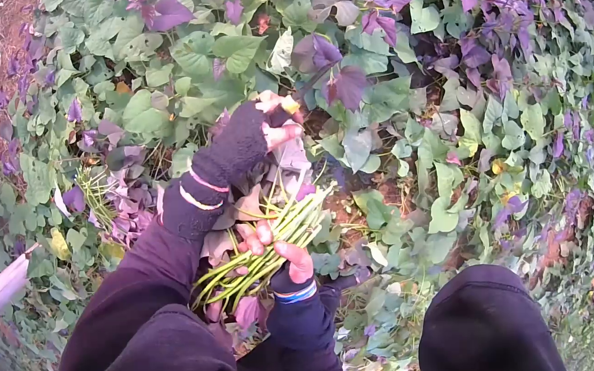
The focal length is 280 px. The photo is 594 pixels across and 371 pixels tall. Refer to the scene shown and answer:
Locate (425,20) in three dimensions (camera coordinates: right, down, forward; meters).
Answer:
(0.371, -0.466, 0.651)

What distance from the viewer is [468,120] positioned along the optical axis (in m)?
0.78

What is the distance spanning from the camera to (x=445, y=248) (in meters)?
0.86

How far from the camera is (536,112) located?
2.285ft

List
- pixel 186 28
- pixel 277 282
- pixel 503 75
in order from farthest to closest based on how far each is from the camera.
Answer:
pixel 503 75
pixel 186 28
pixel 277 282

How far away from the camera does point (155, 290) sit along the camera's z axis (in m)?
0.27

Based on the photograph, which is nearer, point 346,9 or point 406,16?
point 346,9

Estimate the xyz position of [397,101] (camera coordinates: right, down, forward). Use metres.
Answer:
(0.271, -0.222, 0.707)

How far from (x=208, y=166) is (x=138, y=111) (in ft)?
1.22

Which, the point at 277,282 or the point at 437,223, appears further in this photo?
the point at 437,223

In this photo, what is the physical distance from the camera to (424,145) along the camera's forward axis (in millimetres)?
840

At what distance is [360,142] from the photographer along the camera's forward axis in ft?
2.59

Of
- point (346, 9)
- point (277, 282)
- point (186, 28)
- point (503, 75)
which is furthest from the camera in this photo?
point (503, 75)

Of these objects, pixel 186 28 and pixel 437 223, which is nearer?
pixel 186 28

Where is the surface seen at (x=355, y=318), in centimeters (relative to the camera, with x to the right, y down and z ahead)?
(23.6, 55.5, 106.8)

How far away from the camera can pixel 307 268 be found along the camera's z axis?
36.5 cm

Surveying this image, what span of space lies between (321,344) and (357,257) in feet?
1.84

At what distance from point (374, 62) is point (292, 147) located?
1.373 ft

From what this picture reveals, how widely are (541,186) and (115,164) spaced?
4.831ft

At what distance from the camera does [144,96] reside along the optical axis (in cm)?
54.8

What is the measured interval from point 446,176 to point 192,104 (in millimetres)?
735

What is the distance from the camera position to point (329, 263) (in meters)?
0.94

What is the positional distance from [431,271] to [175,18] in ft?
3.25
